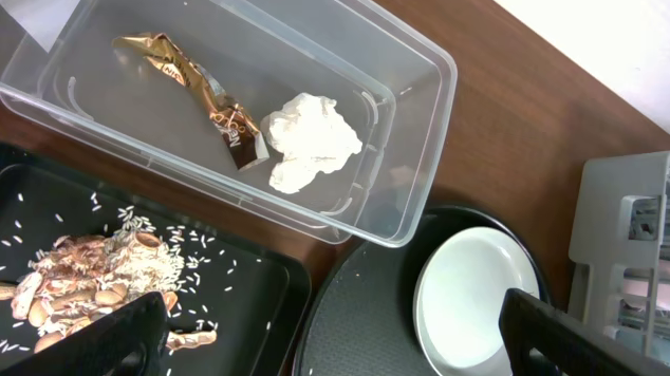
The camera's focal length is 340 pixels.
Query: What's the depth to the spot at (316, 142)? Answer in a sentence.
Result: The camera sees the spot at (316, 142) at a depth of 320 millimeters.
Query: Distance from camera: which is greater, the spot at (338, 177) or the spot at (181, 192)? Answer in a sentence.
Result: Of the spot at (338, 177) and the spot at (181, 192), the more remote from the camera is the spot at (338, 177).
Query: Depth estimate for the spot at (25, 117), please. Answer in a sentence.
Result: From where the picture was taken, the spot at (25, 117) is about 276 millimeters away.
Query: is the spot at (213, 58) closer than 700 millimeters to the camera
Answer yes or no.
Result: Yes
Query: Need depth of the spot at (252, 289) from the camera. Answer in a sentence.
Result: The camera sees the spot at (252, 289) at a depth of 327 millimeters.
